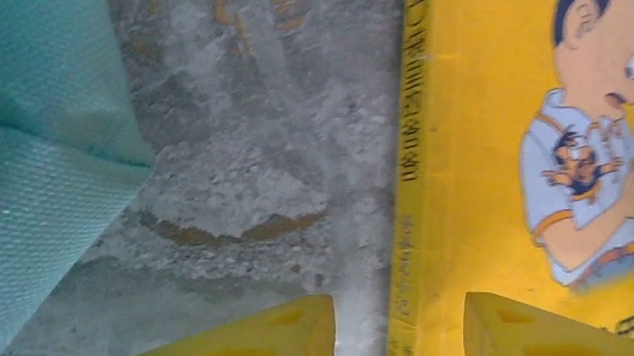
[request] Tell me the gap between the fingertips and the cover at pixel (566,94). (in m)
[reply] ~0.077 meters
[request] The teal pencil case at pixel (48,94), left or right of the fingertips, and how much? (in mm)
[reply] Left: 48 millimeters
